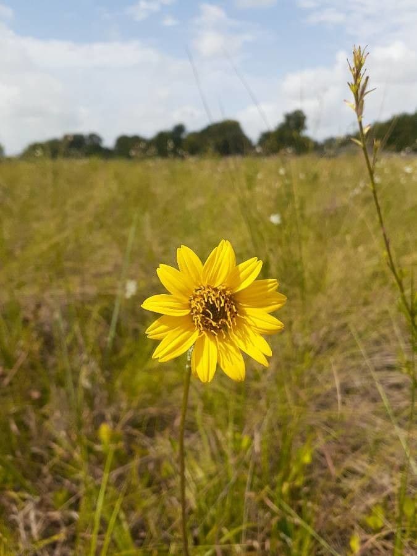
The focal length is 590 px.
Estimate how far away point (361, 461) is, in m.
0.350
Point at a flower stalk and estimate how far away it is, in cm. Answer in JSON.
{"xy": [183, 453], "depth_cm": 23.2}
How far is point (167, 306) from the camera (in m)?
0.237
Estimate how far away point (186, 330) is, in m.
0.239
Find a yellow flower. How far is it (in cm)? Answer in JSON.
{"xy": [214, 311], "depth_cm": 24.1}
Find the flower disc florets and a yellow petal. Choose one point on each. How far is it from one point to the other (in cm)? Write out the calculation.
Flower disc florets: pixel (213, 309), depth: about 24.1 cm
Yellow petal: pixel (204, 358), depth: about 23.0 cm
Offset across the image: about 1.9 cm
Depth offset = 24.1 - 23.0 = 1.1 cm
Straight-line distance = sqrt(offset across the image^2 + depth offset^2) = sqrt(1.9^2 + 1.1^2) = 2.2 cm
